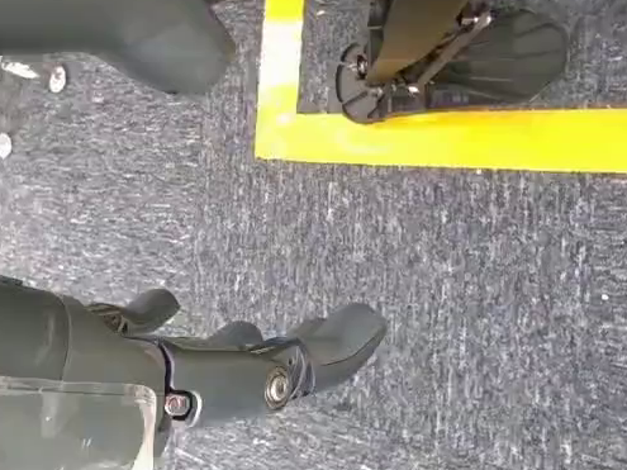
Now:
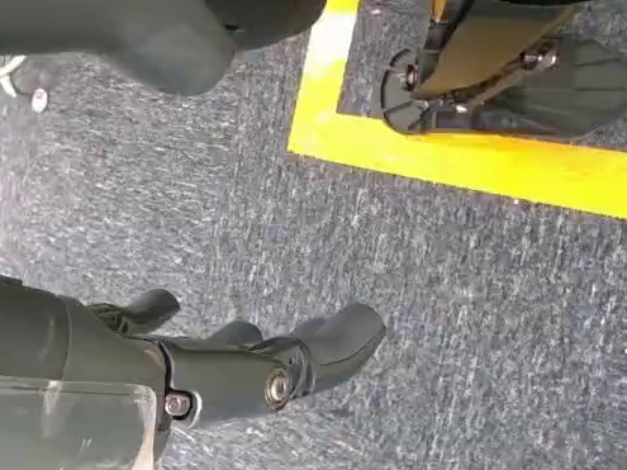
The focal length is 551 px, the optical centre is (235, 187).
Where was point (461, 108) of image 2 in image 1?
[413, 88]
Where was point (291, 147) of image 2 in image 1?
[258, 153]
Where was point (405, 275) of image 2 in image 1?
[385, 260]
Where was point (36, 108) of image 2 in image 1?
[1, 154]
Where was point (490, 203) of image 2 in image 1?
[455, 177]
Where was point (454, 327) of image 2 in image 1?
[439, 302]
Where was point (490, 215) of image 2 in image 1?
[457, 189]
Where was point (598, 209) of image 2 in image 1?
[555, 167]
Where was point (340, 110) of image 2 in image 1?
[300, 111]
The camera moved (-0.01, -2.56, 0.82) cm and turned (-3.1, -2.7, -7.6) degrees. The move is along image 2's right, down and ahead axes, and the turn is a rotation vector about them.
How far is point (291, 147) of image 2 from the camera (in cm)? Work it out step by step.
In image 1: (258, 153)
Lens distortion: small
With the camera's turn undone = (258, 153) rotated by (3.1, 2.7, 7.6) degrees = (291, 128)
Shift in y = 128 - 147 = -19 px
Pixels from centre = 128 - 187 = -59 px
Depth = (focal length · move down - pixels from centre · move ahead) / shift = (551 · (-2.56) - (-59) · 0.82) / (-19) = (-1410.56 - (-48.38)) / (-19) = -1362.18 / (-19) = 71.7 cm
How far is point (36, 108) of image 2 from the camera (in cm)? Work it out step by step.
In image 1: (1, 154)
Lens distortion: small
With the camera's turn undone = (1, 154) rotated by (3.1, 2.7, 7.6) degrees = (38, 96)
Shift in y = 96 - 108 = -12 px
Pixels from centre = 96 - 187 = -91 px
Depth = (focal length · move down - pixels from centre · move ahead) / shift = (551 · (-2.56) - (-91) · 0.82) / (-12) = (-1410.56 - (-74.62)) / (-12) = -1335.94 / (-12) = 111.3 cm
